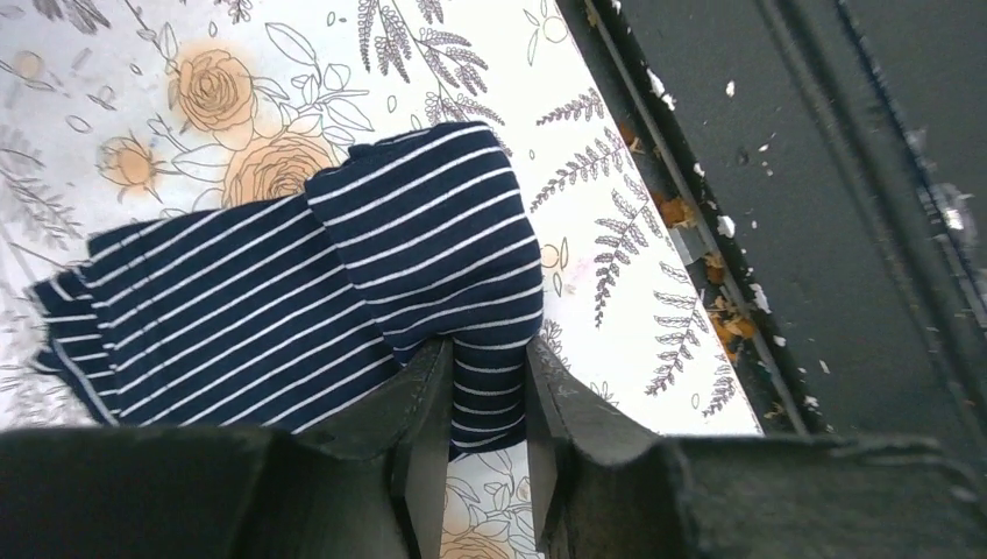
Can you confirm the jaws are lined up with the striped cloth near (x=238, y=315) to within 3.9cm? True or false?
false
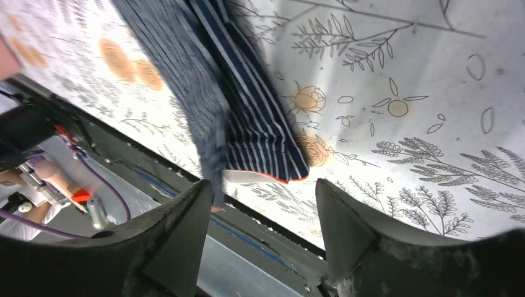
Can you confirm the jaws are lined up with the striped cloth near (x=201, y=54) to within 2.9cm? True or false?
false
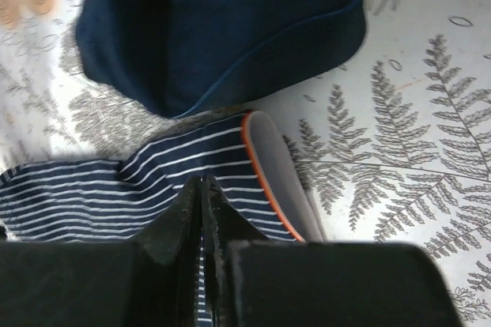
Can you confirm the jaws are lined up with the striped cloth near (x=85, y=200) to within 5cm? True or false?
false
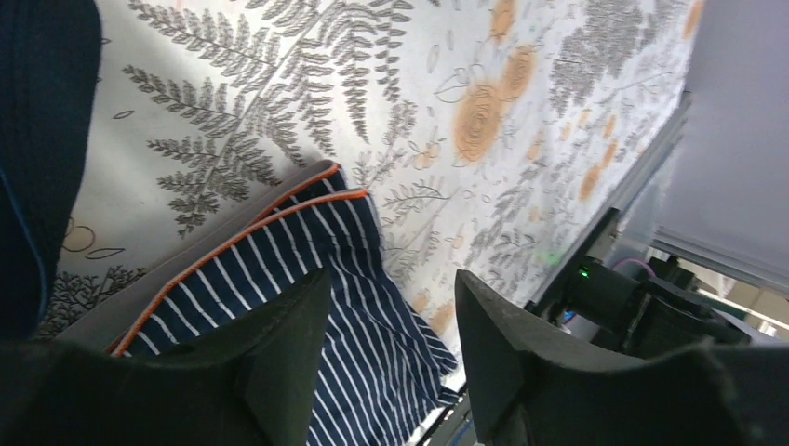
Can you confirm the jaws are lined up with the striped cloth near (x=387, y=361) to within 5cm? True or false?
false
